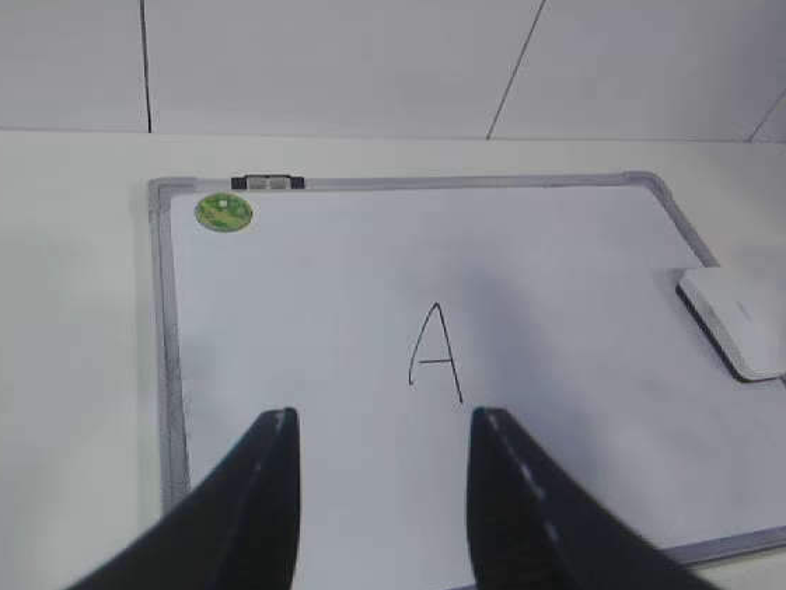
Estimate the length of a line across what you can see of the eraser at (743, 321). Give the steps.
Physical size ≈ 13.0 cm
Edge pixels: (707, 268), (781, 376)
Size in pixels = √((781 − 707)² + (376 − 268)²) = 131 px
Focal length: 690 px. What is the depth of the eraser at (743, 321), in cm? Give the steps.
Depth = focal length × physical size ÷ size in pixels = 690 × 13.0 ÷ 131 = 68.5 cm
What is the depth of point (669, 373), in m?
0.663
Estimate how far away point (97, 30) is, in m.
0.650
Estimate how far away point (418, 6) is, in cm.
69.7
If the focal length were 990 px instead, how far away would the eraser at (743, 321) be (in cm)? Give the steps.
Depth = focal length × physical size ÷ size in pixels = 990 × 13.0 ÷ 131 = 98.2 cm
